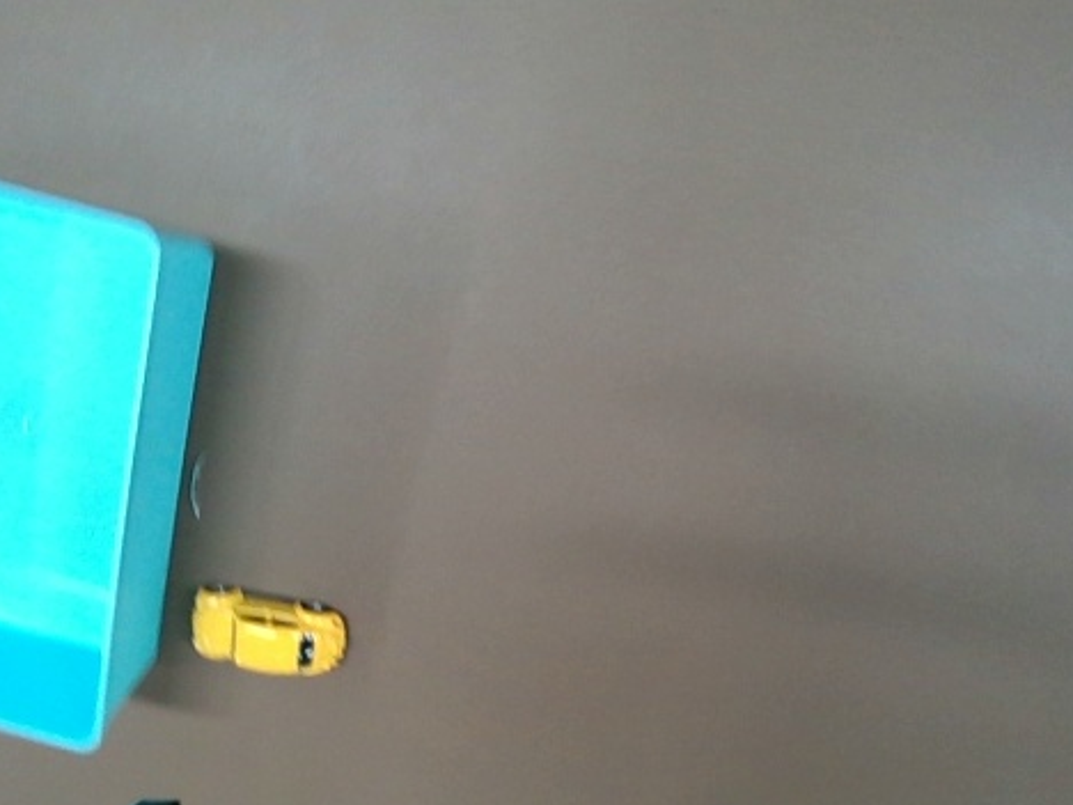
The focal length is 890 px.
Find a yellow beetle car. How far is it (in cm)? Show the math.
Pixel: (273, 636)
Edges: (194, 620), (345, 647)
Size in pixels = √((345 − 194)² + (647 − 620)²) = 153 px
Actual size ≈ 10.5 cm
Depth = focal length × actual size ÷ size in pixels = 890 × 10.5 ÷ 153 = 61.1 cm
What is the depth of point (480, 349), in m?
0.562
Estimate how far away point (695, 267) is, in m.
0.538
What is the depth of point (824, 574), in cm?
58.9
